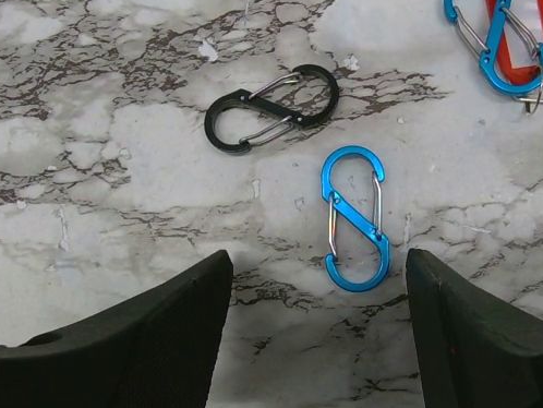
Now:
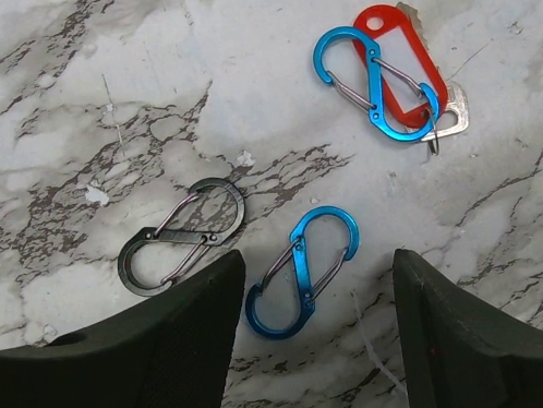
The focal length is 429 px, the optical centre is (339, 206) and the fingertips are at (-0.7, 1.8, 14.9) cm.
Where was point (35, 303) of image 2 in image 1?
[121, 126]
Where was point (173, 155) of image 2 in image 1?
[288, 38]
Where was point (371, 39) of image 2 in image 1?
out of view
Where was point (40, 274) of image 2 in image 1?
[135, 102]
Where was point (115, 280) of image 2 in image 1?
[196, 130]
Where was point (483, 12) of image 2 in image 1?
out of view
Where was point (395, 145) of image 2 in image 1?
[493, 96]
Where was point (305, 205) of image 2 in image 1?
[391, 122]
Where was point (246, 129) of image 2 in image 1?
[361, 37]
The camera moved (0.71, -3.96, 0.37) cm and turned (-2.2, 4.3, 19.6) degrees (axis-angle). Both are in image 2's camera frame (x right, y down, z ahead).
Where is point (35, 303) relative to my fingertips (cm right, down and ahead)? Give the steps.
Same point in image 1: (121, 126)
Lens distortion: small
With the camera's turn undone = (121, 126) rotated by (2.2, -4.3, -19.6) degrees = (60, 193)
Parallax in y = 193 - 303 = -110 px
Pixels from centre = 193 - 206 = -13 px
Depth = (focal length * move down - pixels from centre * move ahead) / parallax = (429 * (-3.96) - (-13) * 0.37) / (-110) = (-1698.84 - (-4.81)) / (-110) = -1694.03 / (-110) = 15.4 cm
Right of the camera ≈ -11.1 cm
Down from the camera ≈ 3.6 cm
From the fingertips = (right, down, depth) - fingertips = (-11.1, 3.6, 15.4) - (-0.7, 1.8, 14.9) = (-10.4, 1.8, 0.5) cm
Between the fingers? no
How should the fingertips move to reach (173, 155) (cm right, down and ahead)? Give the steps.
Same point in image 1: (288, 38)
Lens distortion: small
With the camera's turn undone = (288, 38) rotated by (2.2, -4.3, -19.6) degrees = (196, 49)
Parallax in y = 49 - 155 = -106 px
Pixels from centre = 49 - 206 = -157 px
Depth = (focal length * move down - pixels from centre * move ahead) / parallax = (429 * (-3.96) - (-157) * 0.37) / (-106) = (-1698.84 - (-58.09)) / (-106) = -1640.75 / (-106) = 15.5 cm
Right of the camera = (x - centre x) * depth / focal length = (173 - 339) * 15.5 / 429 = -6.0 cm
Down from the camera = (y - centre y) * depth / focal length = (155 - 206) * 15.5 / 429 = -1.8 cm
From the fingertips = (right, down, depth) - fingertips = (-6.0, -1.8, 15.5) - (-0.7, 1.8, 14.9) = (-5.3, -3.6, 0.6) cm
Between the fingers? no
